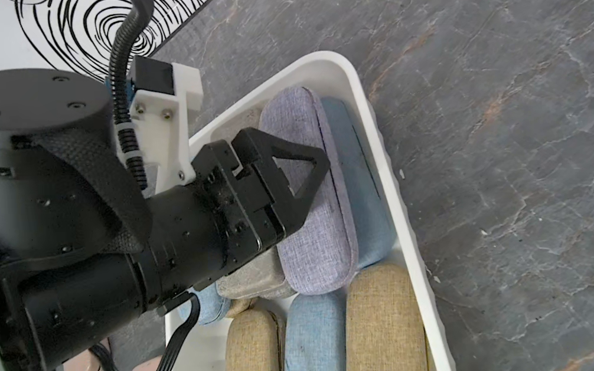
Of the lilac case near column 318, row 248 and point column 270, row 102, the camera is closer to the lilac case near column 318, row 248.
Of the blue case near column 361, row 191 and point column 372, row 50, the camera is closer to the blue case near column 361, row 191.
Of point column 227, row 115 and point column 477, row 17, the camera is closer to point column 477, row 17.
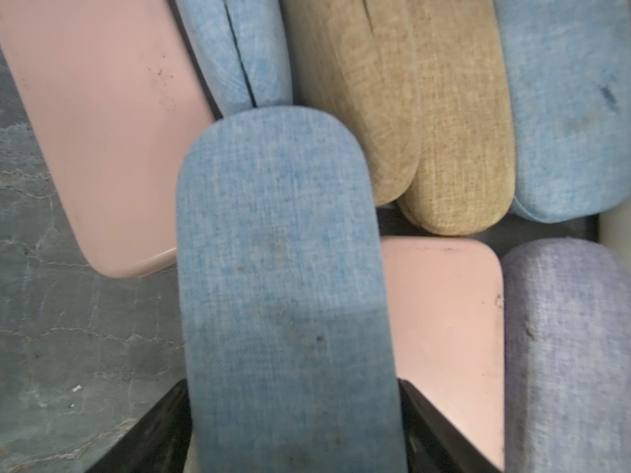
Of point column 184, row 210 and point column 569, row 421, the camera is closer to point column 184, row 210.
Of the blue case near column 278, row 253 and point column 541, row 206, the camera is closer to the blue case near column 278, row 253.
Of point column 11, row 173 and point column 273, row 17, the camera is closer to point column 273, row 17.
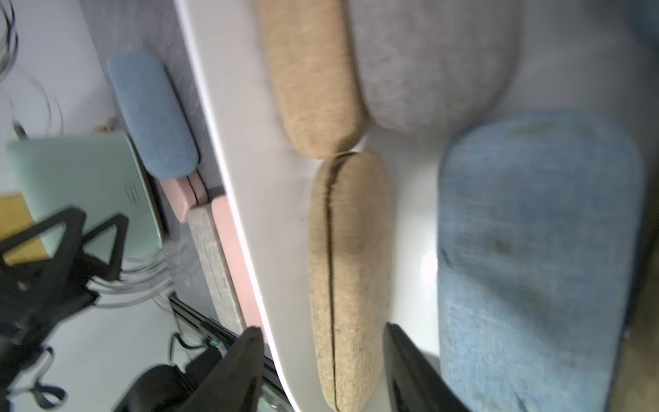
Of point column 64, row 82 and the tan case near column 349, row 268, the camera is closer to the tan case near column 349, row 268.
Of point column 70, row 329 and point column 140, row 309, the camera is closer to point column 70, row 329.
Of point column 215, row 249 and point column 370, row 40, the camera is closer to point column 370, row 40.
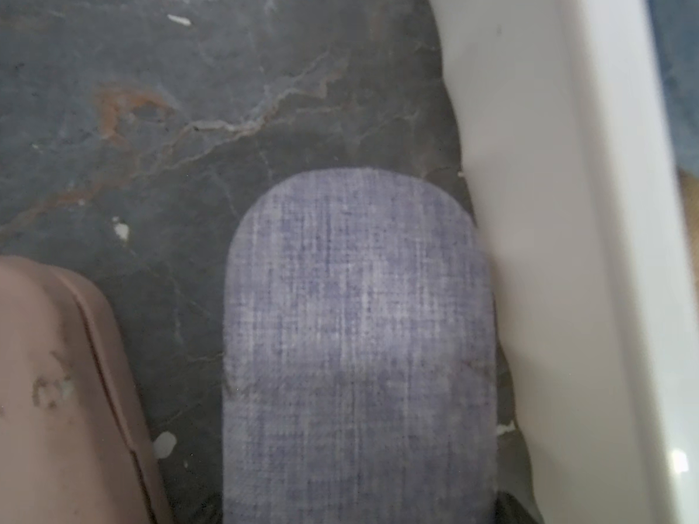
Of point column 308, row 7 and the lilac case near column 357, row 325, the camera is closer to the lilac case near column 357, row 325.
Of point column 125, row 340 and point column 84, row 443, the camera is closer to point column 84, row 443.
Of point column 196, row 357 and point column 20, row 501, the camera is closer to point column 20, row 501.
